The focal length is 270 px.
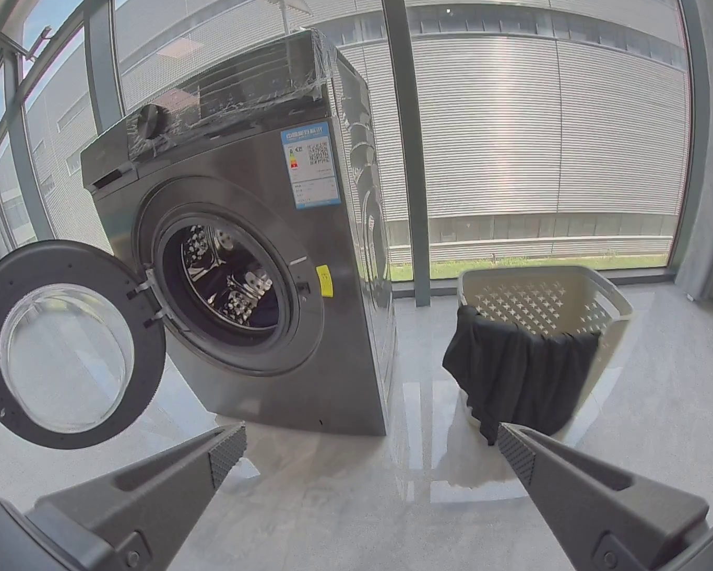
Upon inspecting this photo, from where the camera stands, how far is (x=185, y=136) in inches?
13.46

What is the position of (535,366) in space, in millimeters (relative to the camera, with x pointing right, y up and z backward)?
(332, -150, -433)

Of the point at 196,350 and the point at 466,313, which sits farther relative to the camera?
the point at 196,350

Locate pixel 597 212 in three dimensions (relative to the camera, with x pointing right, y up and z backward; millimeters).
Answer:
(1126, 350, -975)

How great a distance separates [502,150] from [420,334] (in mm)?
815

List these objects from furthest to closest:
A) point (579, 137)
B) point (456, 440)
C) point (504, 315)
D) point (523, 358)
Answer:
1. point (579, 137)
2. point (504, 315)
3. point (456, 440)
4. point (523, 358)

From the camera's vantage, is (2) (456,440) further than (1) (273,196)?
Yes

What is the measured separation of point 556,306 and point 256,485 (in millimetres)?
934

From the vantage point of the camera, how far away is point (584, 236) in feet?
3.44

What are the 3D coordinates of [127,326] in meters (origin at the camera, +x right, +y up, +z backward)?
(-0.496, -0.085, -0.477)

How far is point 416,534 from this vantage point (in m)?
0.42

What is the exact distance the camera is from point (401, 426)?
0.68 meters

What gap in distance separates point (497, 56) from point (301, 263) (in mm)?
1087

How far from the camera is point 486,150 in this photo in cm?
95.7

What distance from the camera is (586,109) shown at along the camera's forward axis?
77.3 centimetres

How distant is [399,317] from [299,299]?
2.362ft

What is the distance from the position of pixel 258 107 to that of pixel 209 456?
0.38 metres

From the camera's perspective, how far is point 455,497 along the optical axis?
47.5cm

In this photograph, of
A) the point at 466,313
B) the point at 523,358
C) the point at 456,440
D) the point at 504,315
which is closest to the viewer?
the point at 523,358

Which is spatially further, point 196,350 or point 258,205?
point 196,350

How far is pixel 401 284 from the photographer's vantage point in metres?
1.26

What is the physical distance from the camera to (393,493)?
1.686ft

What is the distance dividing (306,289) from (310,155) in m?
0.21
